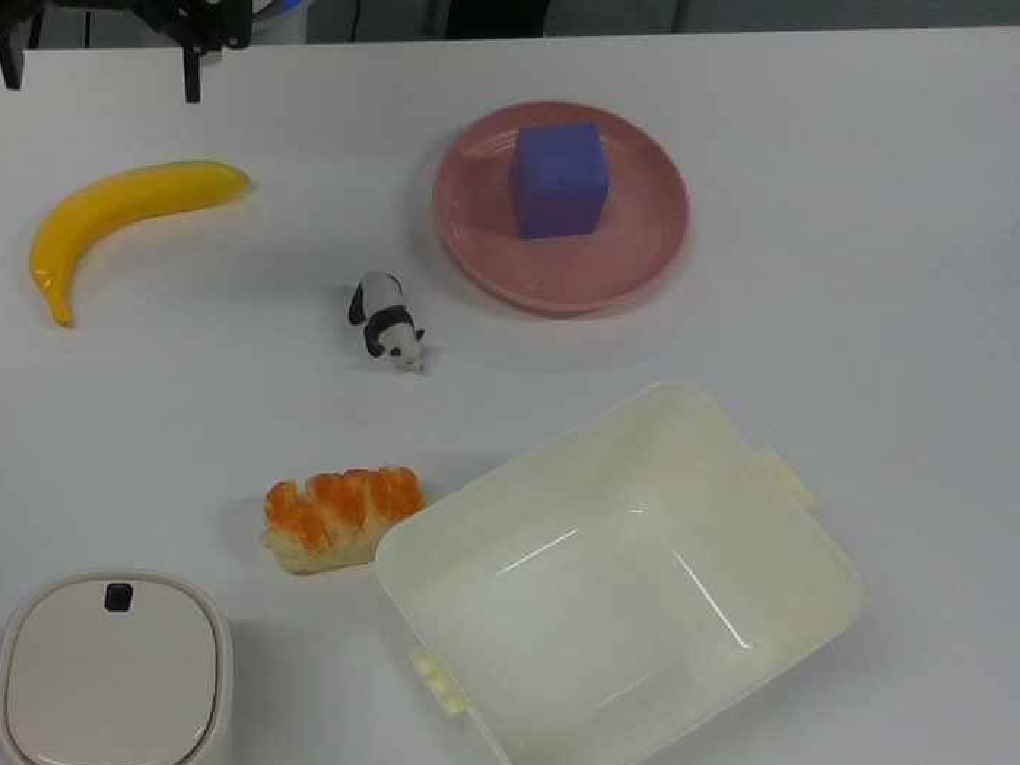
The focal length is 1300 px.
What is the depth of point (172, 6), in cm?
61.1
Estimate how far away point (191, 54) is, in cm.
63.9
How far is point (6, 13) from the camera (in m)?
0.608
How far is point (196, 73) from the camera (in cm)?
65.7
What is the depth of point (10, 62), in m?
0.651
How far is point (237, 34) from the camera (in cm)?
62.1
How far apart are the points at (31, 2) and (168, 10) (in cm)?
6.3
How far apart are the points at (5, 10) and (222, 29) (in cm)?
10.1
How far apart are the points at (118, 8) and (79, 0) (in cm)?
1.8
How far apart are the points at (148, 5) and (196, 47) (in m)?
0.038
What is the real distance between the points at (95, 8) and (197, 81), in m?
0.070
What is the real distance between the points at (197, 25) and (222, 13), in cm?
2.4
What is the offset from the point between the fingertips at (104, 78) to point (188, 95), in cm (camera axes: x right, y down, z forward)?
4.5, 1.1, -0.7
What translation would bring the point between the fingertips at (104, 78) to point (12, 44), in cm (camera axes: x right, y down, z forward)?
-4.2, -0.9, -2.3
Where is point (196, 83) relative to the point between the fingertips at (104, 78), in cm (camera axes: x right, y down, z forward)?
4.9, 0.7, -1.0
